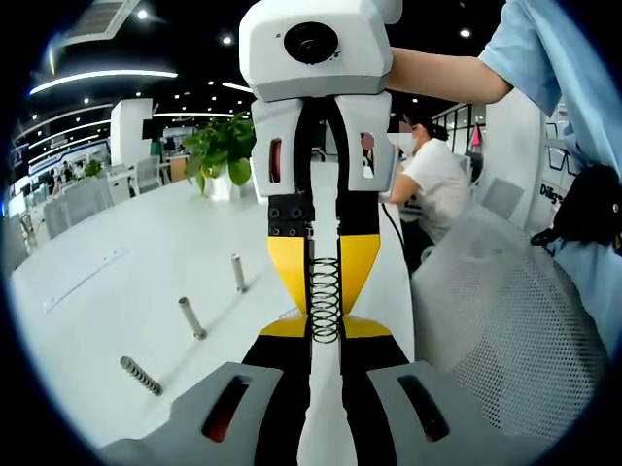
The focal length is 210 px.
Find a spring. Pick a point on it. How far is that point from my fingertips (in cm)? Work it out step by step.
Where the fingertips would meet: at (325, 323), depth ≈ 11.6 cm
Spring: at (326, 292), depth ≈ 11.3 cm
Forward = object depth - fingertip depth = 11.3 - 11.6 = -0.3 cm
Right of the fingertips ≈ 0.0 cm
Down from the fingertips ≈ -2.1 cm
Distance = √(forward² + right² + down²) = √((-0.3)² + 0.0² + (-2.1)²) = 2.1 cm
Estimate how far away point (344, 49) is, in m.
0.068
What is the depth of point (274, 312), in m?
0.240
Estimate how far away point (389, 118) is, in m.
0.100
